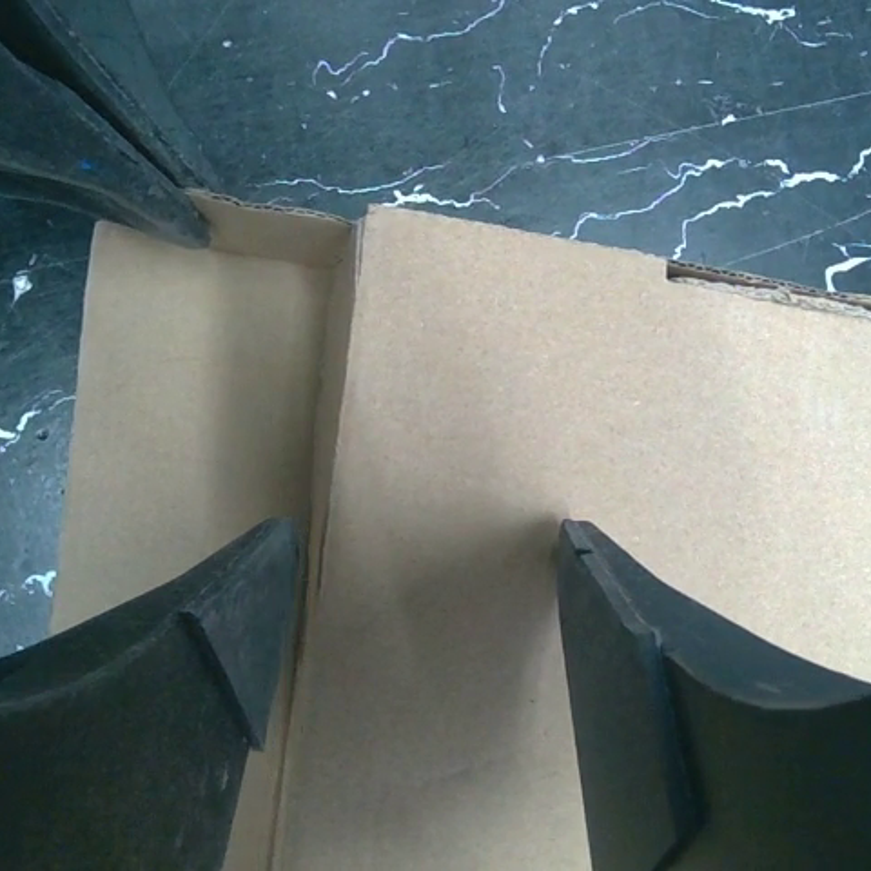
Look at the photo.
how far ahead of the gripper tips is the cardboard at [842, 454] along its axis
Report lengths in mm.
20 millimetres from the fingertips.
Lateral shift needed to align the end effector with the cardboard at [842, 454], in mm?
Looks like 88 millimetres right.
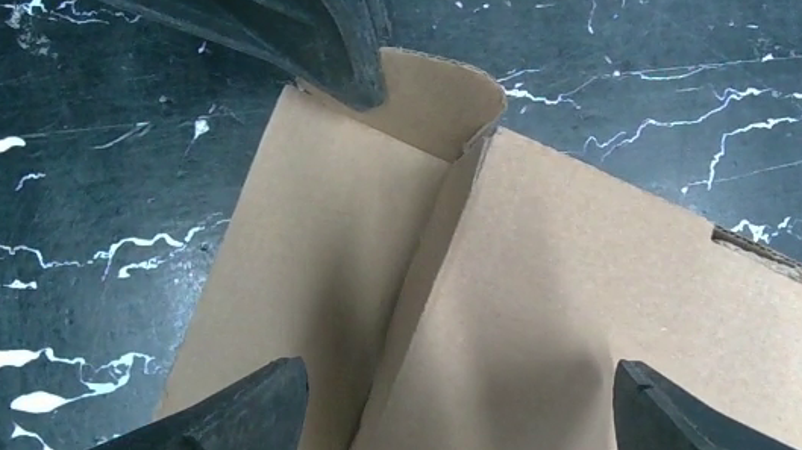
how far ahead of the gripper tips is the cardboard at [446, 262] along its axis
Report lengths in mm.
26 millimetres from the fingertips.
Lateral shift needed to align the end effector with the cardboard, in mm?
Looks like 2 millimetres left.
